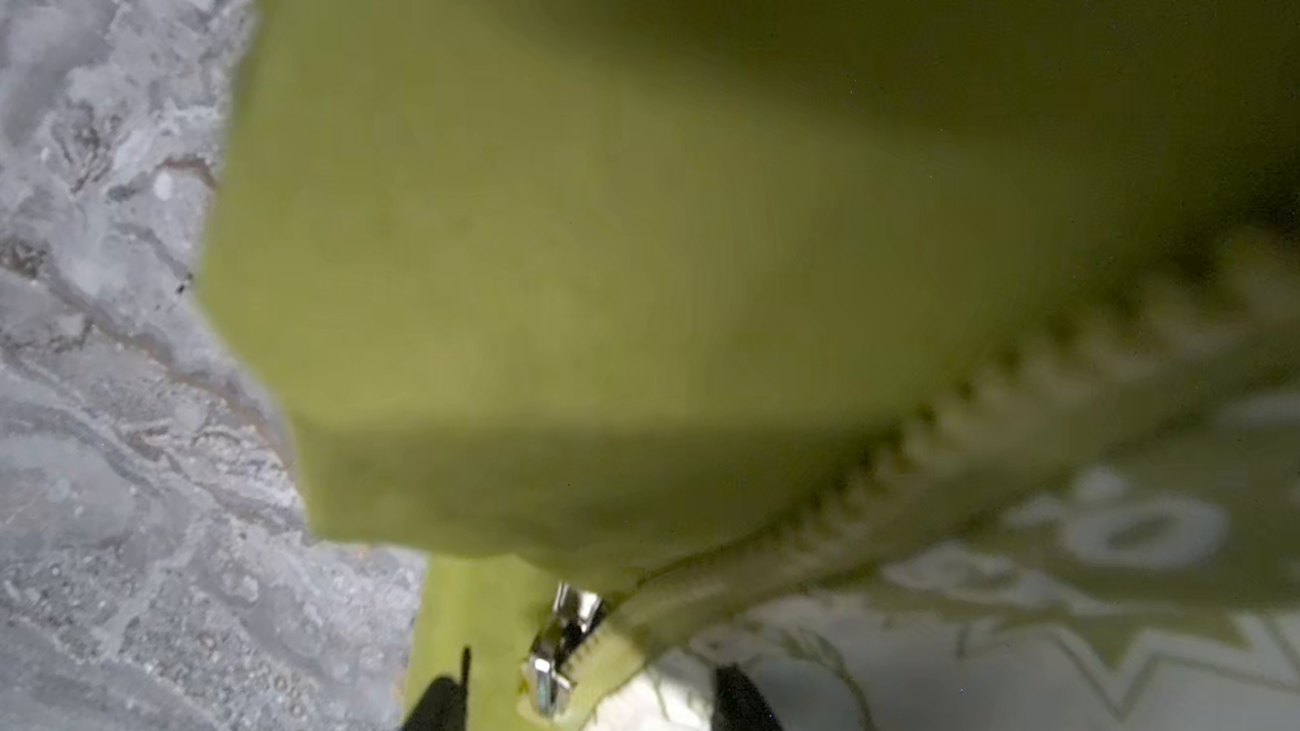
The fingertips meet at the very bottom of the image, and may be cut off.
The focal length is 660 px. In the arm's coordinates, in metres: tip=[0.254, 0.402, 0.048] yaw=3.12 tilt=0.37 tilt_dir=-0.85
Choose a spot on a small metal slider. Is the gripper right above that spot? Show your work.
Small metal slider: pixel (554, 667)
Spot straight below the gripper: (609, 636)
Gap right in the picture ≈ -0.012 m
Gap up in the picture ≈ -0.013 m
Picture right, in the arm's axes = (cos(yaw), sin(yaw)) = (cos(3.12), sin(3.12)) = (-1.000, 0.022)
Picture up, in the arm's axes = (-sin(yaw), cos(yaw)) = (-0.022, -1.000)
Move = gap right × picture right + gap up × picture up = -0.012 × (-1.000, 0.022) + (-0.013) × (-0.022, -1.000) = (0.012, 0.013) m
Target = tip + move = (0.254, 0.402) + (0.012, 0.013) = (0.266, 0.415) m
Distance to move = √(0.012² + 0.013²) = 0.018 m
Lined up (within 0.02 m)? 0.018 < 0.02, so yes
